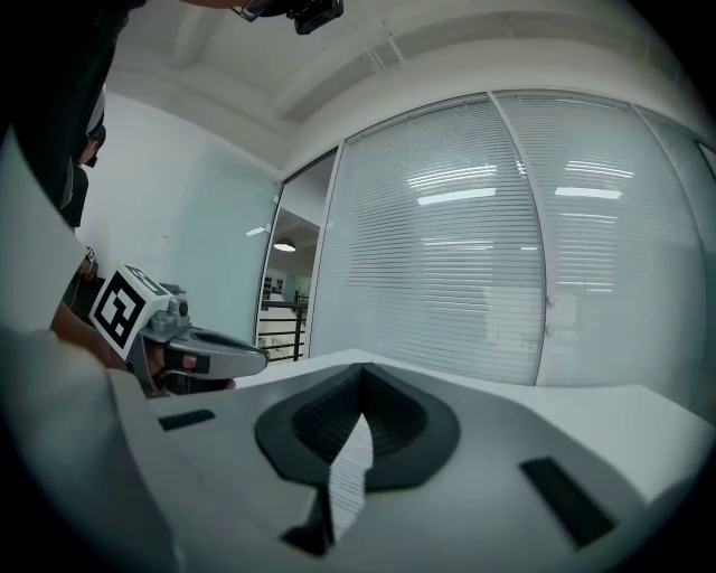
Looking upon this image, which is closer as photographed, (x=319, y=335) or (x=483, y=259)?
(x=483, y=259)

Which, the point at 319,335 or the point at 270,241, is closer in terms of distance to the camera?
the point at 319,335

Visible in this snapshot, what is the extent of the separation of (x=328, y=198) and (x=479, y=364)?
125.6 cm

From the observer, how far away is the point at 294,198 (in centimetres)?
249.6

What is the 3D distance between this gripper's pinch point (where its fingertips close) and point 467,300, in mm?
585

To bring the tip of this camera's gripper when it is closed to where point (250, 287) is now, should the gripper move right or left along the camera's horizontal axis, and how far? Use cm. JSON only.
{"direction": "left", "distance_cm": 111.6}

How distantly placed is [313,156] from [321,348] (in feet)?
5.46

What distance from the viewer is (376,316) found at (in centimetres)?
74.8

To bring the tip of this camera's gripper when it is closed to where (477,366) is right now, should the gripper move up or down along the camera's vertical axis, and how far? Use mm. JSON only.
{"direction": "down", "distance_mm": 242}

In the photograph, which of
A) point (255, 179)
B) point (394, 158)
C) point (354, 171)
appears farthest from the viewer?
point (255, 179)

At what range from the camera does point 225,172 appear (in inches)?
48.34

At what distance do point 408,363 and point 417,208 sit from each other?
2.216 feet

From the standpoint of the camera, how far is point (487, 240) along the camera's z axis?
1.743ft

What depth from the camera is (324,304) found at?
37.32 inches

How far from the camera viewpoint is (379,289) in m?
0.77

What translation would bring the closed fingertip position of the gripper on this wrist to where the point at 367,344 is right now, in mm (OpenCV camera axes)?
(36, 237, 637)

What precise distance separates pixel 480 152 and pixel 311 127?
164.3 cm

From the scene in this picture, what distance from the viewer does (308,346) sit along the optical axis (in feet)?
3.17

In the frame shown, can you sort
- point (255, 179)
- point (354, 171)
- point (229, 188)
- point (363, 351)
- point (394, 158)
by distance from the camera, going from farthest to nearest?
point (255, 179), point (229, 188), point (354, 171), point (394, 158), point (363, 351)

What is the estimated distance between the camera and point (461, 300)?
1.826ft

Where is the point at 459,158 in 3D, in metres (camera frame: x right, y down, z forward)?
(0.467, -0.584, 0.632)

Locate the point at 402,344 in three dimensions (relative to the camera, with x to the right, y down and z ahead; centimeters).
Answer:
(16.7, 25.9, 65.5)

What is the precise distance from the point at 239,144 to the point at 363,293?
205.1 centimetres

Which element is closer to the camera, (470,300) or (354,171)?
(470,300)

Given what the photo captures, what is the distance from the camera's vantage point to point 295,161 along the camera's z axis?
62.68 inches

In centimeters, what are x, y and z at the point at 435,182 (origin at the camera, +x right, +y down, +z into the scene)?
(35.0, -46.0, 69.1)

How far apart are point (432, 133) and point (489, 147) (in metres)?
0.35
